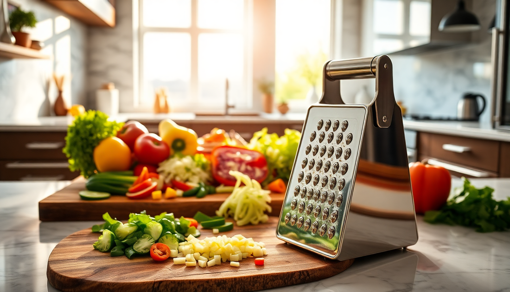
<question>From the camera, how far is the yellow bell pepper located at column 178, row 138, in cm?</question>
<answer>119.9 cm</answer>
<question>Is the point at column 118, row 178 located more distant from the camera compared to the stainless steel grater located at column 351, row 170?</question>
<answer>yes</answer>
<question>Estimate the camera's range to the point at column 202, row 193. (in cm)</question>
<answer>102.0 cm</answer>
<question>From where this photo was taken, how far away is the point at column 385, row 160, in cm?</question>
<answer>77.3 cm</answer>
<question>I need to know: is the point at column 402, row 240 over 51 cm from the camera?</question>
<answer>yes</answer>
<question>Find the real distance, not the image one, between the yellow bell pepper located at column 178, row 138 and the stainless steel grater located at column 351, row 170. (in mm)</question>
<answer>513 mm</answer>
